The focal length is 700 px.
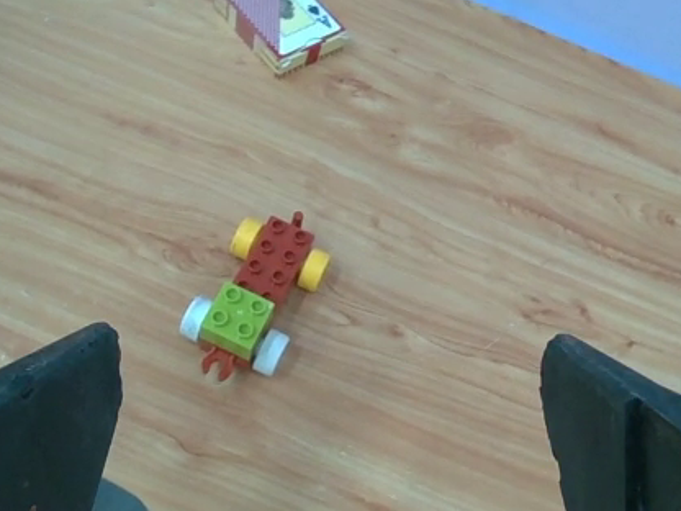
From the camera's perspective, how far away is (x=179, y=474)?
1.304ft

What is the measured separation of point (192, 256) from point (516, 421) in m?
0.24

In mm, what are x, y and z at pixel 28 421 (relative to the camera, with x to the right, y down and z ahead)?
(-47, 25, 107)

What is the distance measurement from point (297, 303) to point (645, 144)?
335mm

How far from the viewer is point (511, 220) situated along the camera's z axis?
1.712 feet

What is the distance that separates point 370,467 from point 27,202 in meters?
0.28

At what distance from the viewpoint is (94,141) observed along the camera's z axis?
49.2 cm

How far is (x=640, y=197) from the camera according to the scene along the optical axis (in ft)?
1.82

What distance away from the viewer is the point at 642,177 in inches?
22.28

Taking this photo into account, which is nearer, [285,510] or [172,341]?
[285,510]

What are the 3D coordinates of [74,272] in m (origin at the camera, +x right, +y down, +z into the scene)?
(-0.166, 0.011, 0.444)

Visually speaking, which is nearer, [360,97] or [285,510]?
[285,510]

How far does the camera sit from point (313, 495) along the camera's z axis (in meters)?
0.40

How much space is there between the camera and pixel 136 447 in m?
0.40

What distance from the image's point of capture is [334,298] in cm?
46.6

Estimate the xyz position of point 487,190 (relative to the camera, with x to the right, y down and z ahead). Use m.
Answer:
(0.112, -0.049, 0.531)

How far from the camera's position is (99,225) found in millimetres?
462

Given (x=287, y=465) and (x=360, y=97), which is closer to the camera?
(x=287, y=465)

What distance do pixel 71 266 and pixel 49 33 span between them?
198 mm

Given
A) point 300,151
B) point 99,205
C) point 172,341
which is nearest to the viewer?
point 172,341

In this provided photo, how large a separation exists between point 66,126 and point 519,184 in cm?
33.5

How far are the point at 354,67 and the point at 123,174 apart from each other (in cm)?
20.4

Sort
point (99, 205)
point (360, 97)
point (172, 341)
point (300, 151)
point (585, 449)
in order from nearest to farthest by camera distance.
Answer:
point (585, 449) → point (172, 341) → point (99, 205) → point (300, 151) → point (360, 97)
